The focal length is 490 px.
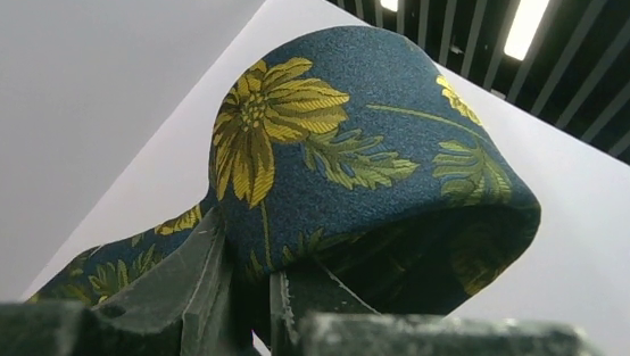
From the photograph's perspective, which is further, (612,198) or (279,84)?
(612,198)

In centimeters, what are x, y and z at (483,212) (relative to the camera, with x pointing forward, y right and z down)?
(13.0, 4.3, 0.9)

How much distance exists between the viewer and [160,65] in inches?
30.21

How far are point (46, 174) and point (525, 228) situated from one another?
744 millimetres

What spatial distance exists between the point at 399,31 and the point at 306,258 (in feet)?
8.938

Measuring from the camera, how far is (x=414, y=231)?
142mm

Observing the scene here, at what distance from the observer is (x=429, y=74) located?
0.114 metres

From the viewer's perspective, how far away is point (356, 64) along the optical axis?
109mm

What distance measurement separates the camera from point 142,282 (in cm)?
8.7

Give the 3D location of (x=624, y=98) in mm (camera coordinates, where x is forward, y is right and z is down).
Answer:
(2302, 1376, -358)

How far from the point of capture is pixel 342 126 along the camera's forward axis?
101mm

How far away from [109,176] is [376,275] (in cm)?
77.6

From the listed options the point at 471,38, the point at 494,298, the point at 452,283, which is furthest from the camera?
the point at 471,38

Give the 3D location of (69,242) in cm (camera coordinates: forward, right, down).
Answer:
(82.2, -42.6, 11.3)

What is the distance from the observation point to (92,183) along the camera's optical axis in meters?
0.801

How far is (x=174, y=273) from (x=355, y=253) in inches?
2.58

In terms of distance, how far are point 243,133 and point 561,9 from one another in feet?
7.563

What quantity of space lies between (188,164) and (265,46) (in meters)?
0.247

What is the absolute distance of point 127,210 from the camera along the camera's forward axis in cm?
82.8

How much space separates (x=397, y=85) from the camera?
10.7cm

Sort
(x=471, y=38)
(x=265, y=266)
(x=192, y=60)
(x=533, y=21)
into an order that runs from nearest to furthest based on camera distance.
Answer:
(x=265, y=266), (x=192, y=60), (x=533, y=21), (x=471, y=38)

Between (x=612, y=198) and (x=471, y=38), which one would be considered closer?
(x=612, y=198)

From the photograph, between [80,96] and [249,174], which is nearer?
[249,174]
